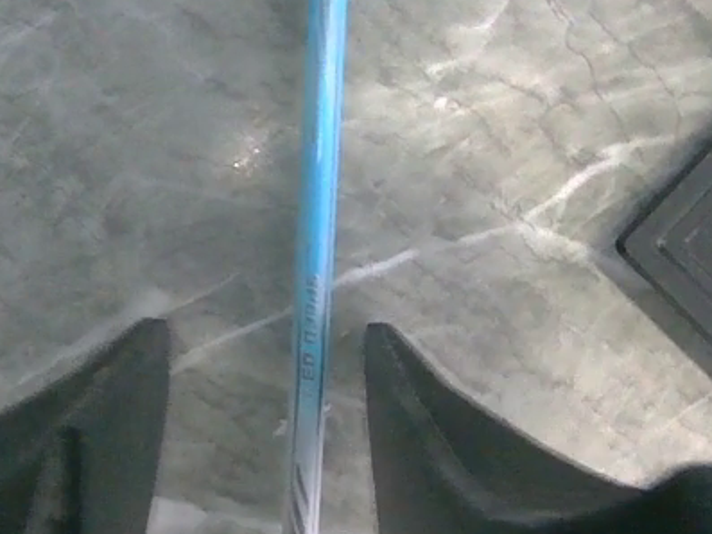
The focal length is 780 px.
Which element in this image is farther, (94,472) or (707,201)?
(707,201)

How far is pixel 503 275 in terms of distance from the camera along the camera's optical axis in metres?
0.158

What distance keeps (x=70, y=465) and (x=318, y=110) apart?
0.278ft

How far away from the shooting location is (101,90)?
14.7cm

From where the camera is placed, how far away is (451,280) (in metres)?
0.157

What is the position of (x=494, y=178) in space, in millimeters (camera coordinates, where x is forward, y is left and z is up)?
(156, -27, 18)

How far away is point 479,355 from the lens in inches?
6.25

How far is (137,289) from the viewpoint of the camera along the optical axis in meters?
0.151

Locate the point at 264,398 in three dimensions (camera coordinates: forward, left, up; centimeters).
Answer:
(15.5, 1.9, -2.6)

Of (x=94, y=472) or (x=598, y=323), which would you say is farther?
(x=598, y=323)

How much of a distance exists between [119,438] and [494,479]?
0.181 feet

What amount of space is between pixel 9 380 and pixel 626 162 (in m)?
0.130

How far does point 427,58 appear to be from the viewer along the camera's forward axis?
15.3 centimetres

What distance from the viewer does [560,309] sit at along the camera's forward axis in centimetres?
15.9

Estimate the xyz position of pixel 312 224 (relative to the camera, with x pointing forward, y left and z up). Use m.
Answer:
(0.149, 0.008, 0.008)

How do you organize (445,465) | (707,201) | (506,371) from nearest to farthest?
(445,465) → (707,201) → (506,371)

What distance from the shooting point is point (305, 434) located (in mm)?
151

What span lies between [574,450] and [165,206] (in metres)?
0.096

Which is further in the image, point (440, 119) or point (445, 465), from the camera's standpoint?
point (440, 119)

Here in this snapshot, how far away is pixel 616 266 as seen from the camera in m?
0.160

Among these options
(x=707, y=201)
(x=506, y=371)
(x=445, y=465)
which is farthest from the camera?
(x=506, y=371)

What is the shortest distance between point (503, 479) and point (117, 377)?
0.058 metres

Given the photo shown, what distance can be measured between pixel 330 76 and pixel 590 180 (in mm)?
56
